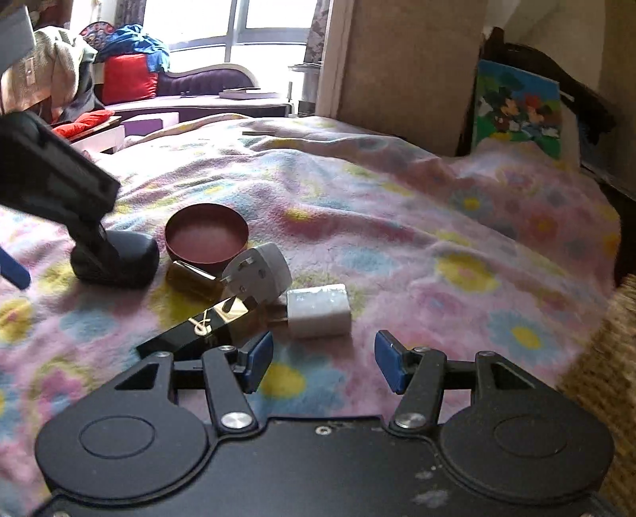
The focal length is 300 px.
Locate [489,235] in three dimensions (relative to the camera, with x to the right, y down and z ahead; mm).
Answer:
(213, -38, 345)

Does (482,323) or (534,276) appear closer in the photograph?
(482,323)

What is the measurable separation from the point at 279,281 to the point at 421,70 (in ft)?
2.281

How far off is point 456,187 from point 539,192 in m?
0.149

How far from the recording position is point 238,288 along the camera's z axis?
0.186 meters

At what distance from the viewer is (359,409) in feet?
0.480

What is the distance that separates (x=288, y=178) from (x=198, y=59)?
203.6 centimetres

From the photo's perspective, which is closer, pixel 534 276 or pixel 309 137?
pixel 534 276

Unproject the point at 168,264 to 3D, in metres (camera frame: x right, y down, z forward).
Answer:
(-0.133, 0.000, 0.225)

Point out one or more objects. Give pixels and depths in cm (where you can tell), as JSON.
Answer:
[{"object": "purple couch", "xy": [190, 85], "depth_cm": 147.9}, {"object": "bright window", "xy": [238, 36]}, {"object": "cardboard panel", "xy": [405, 76], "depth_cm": 62.4}]

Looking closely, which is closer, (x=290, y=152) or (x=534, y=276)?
(x=534, y=276)

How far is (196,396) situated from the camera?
0.136 metres

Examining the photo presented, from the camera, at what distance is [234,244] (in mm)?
242

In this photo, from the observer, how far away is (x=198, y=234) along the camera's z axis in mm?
241

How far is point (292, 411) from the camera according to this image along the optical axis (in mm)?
143

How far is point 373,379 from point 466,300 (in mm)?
109

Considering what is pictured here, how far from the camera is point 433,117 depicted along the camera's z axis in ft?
2.138

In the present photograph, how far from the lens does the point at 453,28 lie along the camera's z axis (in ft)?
1.648
